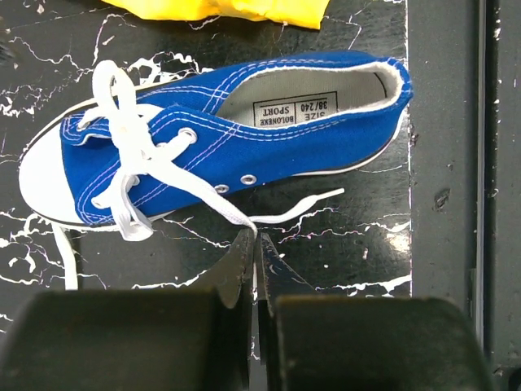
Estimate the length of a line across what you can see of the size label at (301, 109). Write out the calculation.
Physical span ≈ 5.0 cm
Edge pixels: (253, 116), (337, 104)
Apparent span = √((337 − 253)² + (116 − 104)²) = 85 px
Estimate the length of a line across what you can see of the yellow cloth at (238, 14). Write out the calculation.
Physical span ≈ 11.9 cm
Edge pixels: (135, 14), (323, 14)
Apparent span = 323 − 135 = 188 px
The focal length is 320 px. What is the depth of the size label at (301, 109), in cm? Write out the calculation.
Depth = focal length × physical span ÷ apparent span = 320 × 5.0 ÷ 85 = 18.8 cm
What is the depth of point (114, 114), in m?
0.147
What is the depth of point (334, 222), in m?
0.204
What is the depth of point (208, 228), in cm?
22.7
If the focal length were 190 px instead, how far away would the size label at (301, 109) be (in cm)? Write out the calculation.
Depth = focal length × physical span ÷ apparent span = 190 × 5.0 ÷ 85 = 11.2 cm
